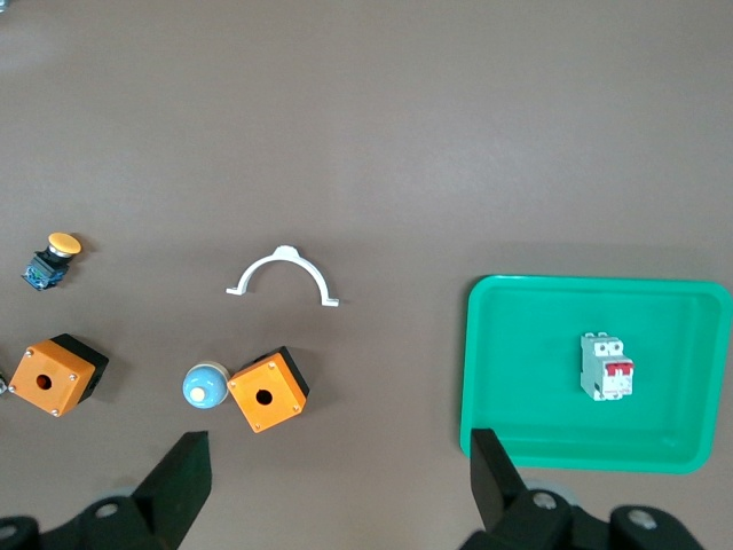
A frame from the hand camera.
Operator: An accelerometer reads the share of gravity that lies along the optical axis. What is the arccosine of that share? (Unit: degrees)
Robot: 10 deg.
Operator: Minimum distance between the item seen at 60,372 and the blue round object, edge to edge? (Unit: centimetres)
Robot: 12.2 cm.
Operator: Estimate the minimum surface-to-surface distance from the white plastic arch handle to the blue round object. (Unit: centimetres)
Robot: 10.8 cm.
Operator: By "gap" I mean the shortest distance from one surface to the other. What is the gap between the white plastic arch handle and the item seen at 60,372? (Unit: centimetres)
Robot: 21.2 cm.
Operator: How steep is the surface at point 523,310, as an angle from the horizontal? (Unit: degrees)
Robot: 0 deg.
